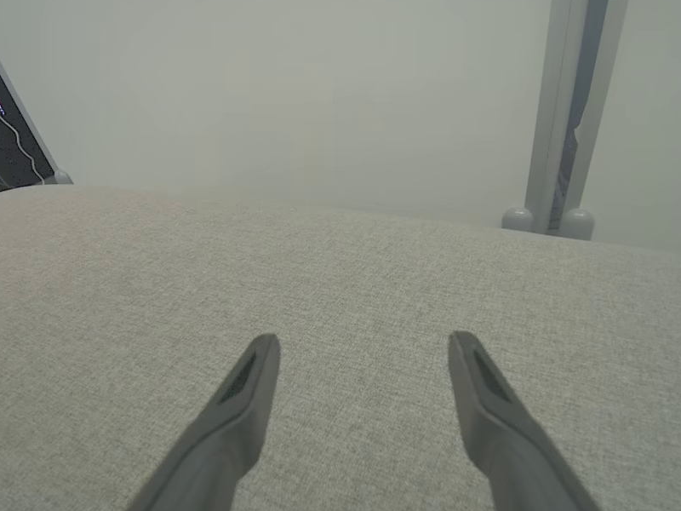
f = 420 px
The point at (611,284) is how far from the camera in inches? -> Approx. 8.6 inches
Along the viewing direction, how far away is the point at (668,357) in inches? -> Approx. 6.6 inches
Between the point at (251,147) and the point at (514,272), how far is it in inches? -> Approx. 21.7 inches
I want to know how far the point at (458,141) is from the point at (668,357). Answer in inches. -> Approx. 16.5 inches
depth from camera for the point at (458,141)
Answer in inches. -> Approx. 21.5 inches
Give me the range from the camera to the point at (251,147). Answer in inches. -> Approx. 27.5 inches
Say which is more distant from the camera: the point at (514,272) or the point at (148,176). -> The point at (148,176)
